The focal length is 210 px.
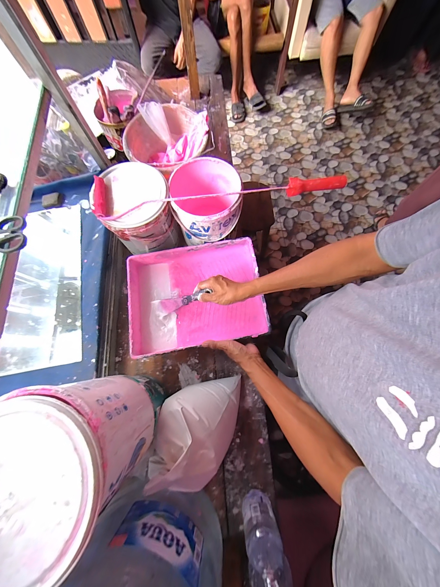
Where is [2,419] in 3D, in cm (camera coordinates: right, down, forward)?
(-23.8, 13.8, 22.8)

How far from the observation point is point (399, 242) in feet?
0.910

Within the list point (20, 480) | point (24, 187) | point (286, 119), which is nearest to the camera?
point (20, 480)

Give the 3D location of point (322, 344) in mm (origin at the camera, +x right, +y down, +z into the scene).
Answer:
(155, 77, 313)

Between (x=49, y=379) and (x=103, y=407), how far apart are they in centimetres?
41.1

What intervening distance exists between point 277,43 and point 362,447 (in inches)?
99.21

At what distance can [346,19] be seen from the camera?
5.058 feet

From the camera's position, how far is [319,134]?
1771 millimetres

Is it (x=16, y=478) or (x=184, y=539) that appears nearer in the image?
(x=16, y=478)

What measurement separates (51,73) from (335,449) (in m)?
0.837

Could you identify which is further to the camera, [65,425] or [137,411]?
[137,411]

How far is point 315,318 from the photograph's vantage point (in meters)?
0.360

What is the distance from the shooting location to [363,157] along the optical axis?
1.715m

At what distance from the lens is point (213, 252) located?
0.606 metres

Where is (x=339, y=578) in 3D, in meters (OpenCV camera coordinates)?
(0.119, 0.283, 0.207)

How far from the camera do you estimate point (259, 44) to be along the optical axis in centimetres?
164.6

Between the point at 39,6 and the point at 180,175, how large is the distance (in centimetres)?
189.2

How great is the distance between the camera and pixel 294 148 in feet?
5.692

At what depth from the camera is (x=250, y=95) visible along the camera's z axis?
72.38 inches

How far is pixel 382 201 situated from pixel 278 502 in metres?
2.066

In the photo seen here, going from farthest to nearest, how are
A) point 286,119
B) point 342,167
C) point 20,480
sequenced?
point 286,119, point 342,167, point 20,480

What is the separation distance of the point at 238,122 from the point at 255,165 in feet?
1.559

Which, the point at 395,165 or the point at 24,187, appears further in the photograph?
the point at 395,165
